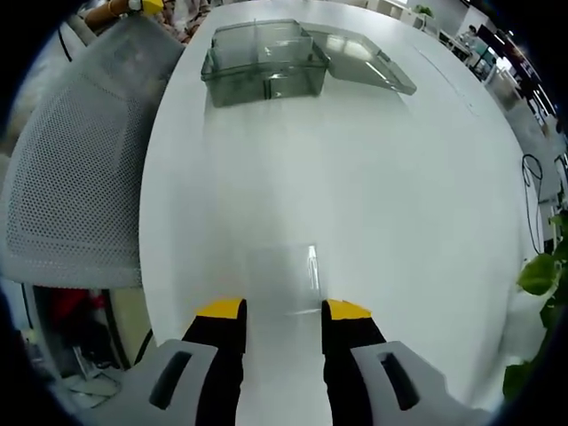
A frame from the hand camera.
The depth of the box @ [267, 62] is 116 millimeters.
The spot at pixel [336, 67] has a depth from the camera of 127 millimeters.
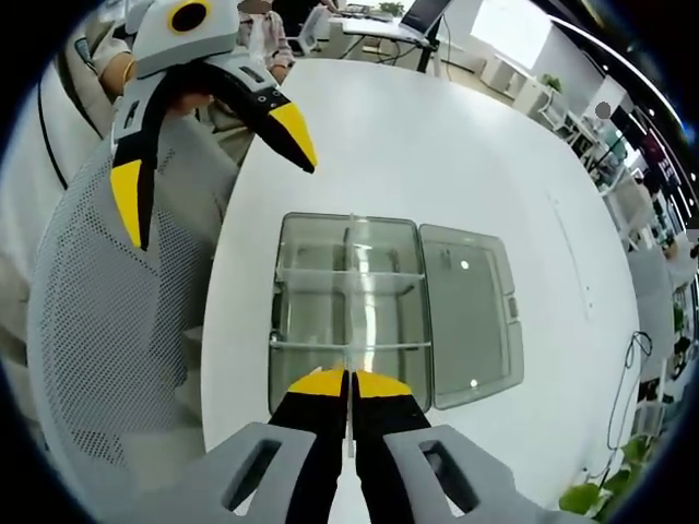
The depth of the spot at pixel [160, 181] is 166 millimeters.
The spot at pixel [463, 192] has a depth from the camera of 288 millimeters.
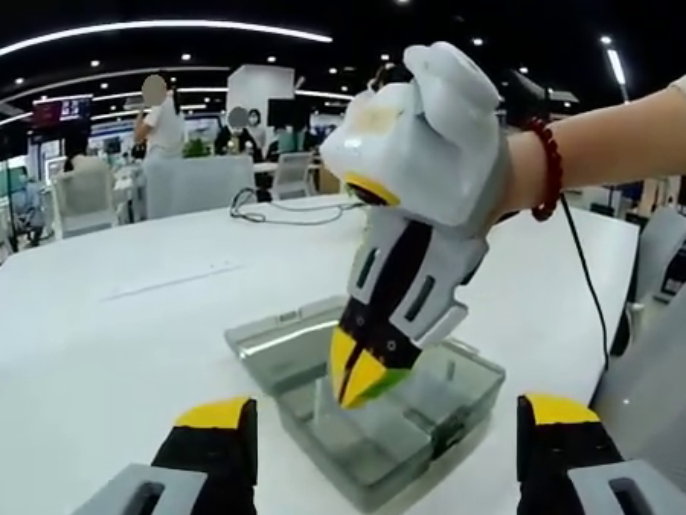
The depth of the box @ [413, 428] is 239 millimeters.
The spot at pixel [298, 185] has a depth from the camera of 3161 millimeters.
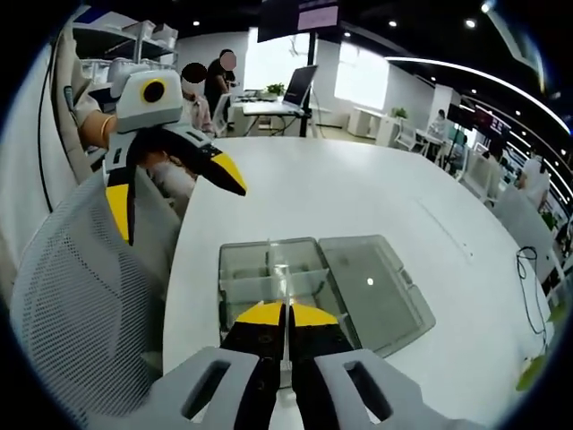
The depth of the spot at pixel [350, 218] is 349 millimeters.
The spot at pixel [149, 340] has a depth from the camera of 146 millimeters.
